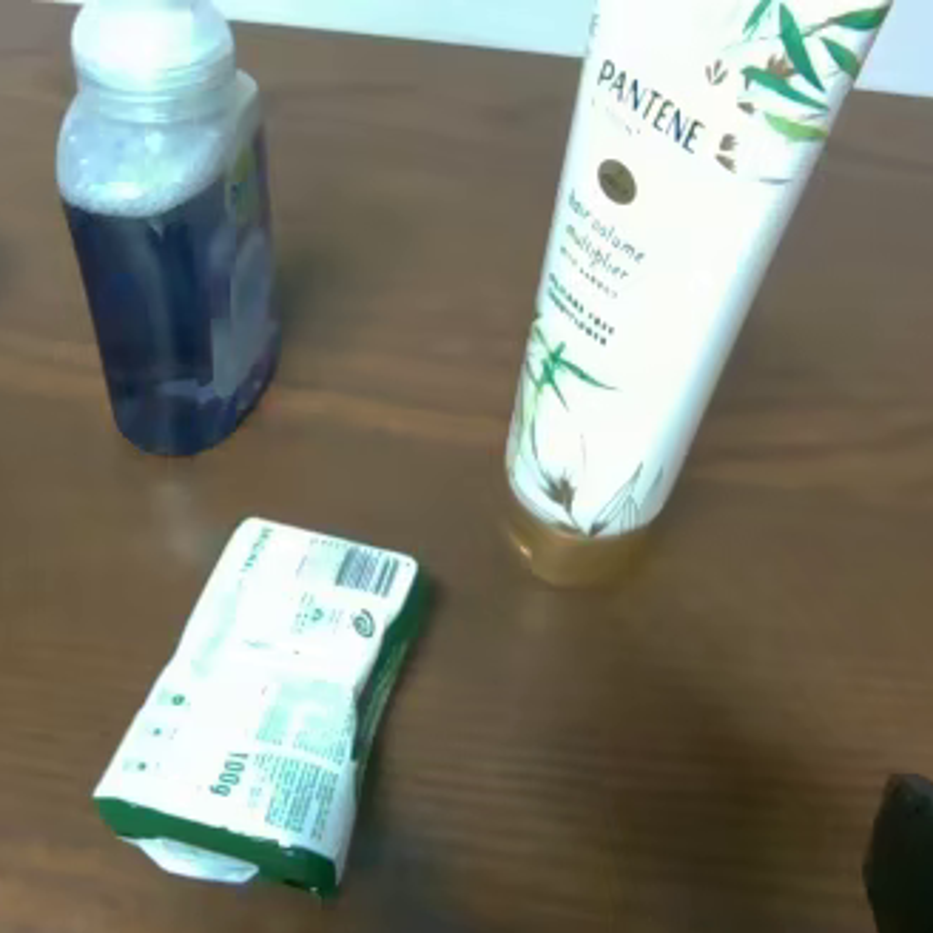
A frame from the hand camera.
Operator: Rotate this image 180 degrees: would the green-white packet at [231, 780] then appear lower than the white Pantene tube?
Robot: no
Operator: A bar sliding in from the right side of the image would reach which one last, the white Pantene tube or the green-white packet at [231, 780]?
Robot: the green-white packet
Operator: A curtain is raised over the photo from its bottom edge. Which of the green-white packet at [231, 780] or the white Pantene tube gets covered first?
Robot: the green-white packet
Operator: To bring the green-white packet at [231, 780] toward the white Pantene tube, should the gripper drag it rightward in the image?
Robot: yes
